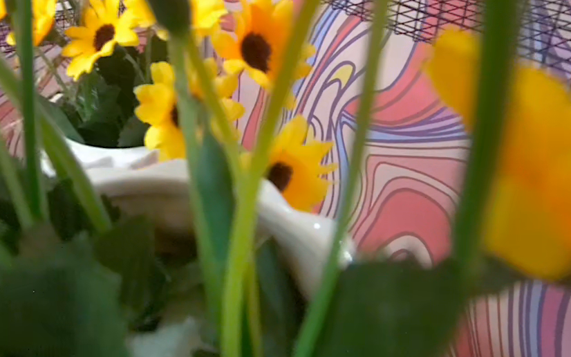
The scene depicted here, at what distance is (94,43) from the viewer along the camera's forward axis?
16.4 cm

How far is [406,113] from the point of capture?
1.823 ft

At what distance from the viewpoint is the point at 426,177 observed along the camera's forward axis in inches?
22.08

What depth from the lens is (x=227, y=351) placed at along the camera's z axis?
0.272 feet

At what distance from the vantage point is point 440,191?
0.55m
